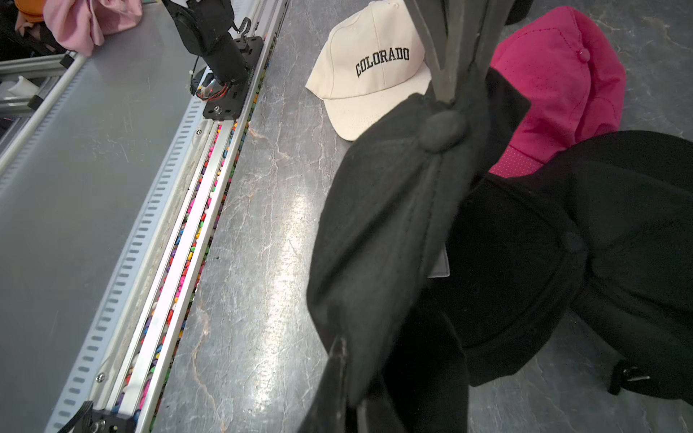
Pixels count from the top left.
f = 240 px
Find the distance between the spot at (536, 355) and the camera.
9.3 in

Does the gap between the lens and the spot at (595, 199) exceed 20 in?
No

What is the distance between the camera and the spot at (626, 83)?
13.1 in

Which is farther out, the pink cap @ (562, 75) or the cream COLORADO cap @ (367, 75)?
The cream COLORADO cap

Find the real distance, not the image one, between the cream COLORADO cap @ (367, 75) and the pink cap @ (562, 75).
9.4 in

